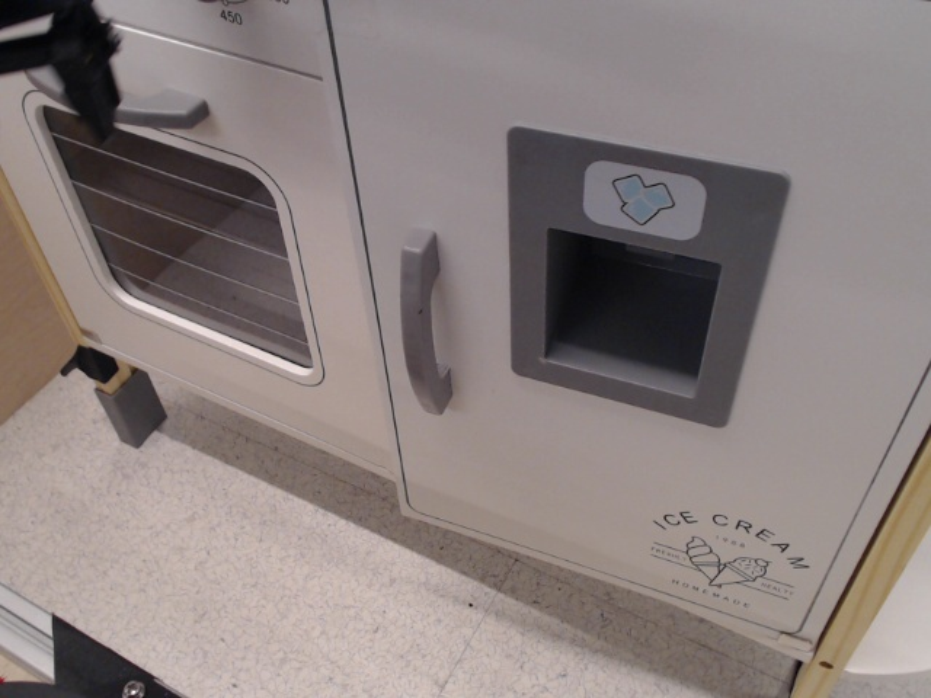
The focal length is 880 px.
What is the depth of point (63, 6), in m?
0.327
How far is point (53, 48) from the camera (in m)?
0.338
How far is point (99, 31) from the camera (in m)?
0.343
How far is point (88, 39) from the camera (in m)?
0.343
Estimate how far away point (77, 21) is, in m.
0.340
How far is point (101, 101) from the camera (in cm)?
35.8
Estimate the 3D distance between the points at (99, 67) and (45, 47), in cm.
2.0
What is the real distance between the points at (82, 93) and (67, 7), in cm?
3.6
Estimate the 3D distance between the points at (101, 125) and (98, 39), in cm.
3.9
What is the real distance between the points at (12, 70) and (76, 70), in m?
0.031
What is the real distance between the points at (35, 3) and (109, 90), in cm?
5.6
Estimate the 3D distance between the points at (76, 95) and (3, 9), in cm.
3.8
